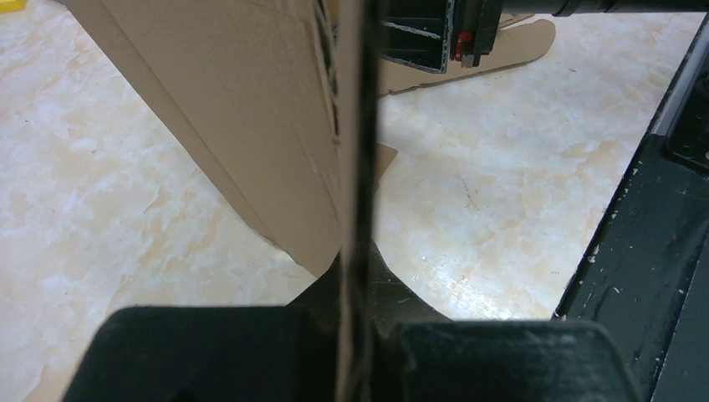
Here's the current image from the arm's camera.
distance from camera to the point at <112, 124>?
I'd estimate 35.1 cm.
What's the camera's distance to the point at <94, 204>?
That's 30.8 cm.
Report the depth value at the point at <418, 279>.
Maybe 27.0 cm.
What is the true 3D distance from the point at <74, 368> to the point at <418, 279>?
That's roughly 24.7 cm.
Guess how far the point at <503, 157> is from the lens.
It's 32.1 cm away.
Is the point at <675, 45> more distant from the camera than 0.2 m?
yes
